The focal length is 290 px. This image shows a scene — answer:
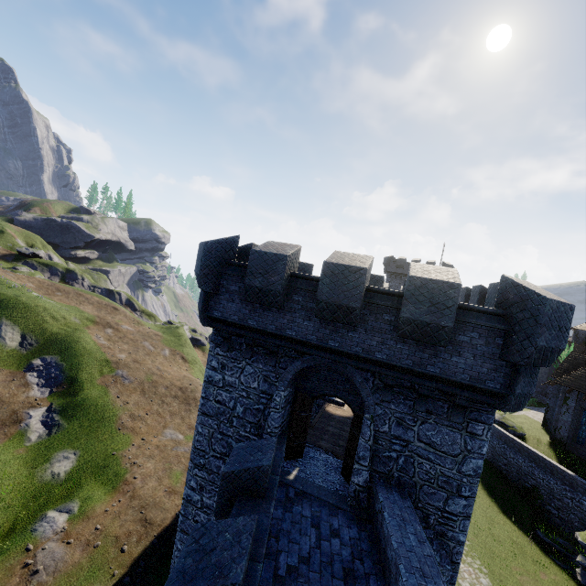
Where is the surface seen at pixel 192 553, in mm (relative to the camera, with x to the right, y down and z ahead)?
(-1814, 4713, 5301)

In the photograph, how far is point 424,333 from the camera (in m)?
8.23

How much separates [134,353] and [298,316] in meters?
34.0

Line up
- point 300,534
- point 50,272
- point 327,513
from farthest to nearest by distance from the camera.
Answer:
1. point 50,272
2. point 327,513
3. point 300,534

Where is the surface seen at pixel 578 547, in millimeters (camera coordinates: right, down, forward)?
(20488, 18252, 21047)

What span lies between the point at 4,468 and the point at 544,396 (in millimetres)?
63729

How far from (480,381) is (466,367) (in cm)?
48

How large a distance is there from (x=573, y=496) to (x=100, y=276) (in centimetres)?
8419

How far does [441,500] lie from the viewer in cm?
877

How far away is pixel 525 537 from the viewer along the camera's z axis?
2259cm

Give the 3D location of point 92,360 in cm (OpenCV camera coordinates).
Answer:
(-2214, 741, 3228)

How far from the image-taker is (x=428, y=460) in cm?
889

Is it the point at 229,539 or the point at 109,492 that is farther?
the point at 109,492

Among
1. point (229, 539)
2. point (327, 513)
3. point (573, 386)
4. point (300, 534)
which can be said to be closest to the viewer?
point (229, 539)

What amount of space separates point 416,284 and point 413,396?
3.58 metres

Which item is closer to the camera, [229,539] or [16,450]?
[229,539]

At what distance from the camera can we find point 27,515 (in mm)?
18438

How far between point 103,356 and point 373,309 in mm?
35024

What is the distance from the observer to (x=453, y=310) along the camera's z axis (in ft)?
25.8

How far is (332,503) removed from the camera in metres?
9.34

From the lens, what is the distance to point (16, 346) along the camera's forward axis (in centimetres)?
3138

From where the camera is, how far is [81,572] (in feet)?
49.9

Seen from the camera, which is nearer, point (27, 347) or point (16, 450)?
point (16, 450)
